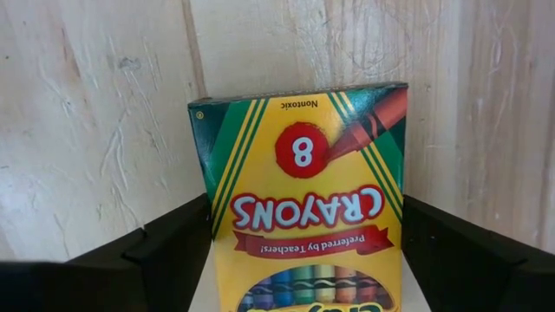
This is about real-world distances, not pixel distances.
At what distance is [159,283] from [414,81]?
0.093 meters

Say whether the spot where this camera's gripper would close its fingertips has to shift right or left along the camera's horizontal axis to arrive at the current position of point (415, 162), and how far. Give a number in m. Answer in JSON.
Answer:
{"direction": "right", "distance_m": 0.037}

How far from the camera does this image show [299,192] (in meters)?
0.089

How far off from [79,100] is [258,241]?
76 millimetres

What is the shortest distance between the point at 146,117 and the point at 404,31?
0.088m

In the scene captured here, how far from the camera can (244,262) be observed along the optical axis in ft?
0.315

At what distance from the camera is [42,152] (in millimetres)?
99

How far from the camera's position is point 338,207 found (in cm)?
9.0

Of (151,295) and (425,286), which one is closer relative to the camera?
(151,295)

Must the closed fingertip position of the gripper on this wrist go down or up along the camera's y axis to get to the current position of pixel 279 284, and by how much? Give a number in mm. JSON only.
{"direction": "down", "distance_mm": 26}

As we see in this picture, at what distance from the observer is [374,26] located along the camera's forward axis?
0.086m

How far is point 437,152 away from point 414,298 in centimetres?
6.1

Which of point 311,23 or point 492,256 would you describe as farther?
point 311,23

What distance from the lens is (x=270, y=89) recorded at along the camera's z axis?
9.2cm

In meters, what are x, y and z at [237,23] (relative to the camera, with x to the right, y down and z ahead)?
(-0.013, -0.041, 0.086)

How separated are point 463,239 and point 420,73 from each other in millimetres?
51

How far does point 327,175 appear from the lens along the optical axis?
0.287ft

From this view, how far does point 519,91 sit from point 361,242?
0.232 ft

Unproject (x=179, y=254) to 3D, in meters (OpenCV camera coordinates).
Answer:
(-0.027, 0.026, 0.076)

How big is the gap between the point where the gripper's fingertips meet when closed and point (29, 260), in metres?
0.112

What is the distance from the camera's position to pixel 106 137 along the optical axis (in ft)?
0.318

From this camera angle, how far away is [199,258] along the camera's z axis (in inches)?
3.51

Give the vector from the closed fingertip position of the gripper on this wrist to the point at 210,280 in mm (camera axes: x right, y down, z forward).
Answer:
(-38, 31, 4)

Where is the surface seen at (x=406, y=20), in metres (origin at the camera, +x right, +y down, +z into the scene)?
(0.039, -0.042, 0.085)
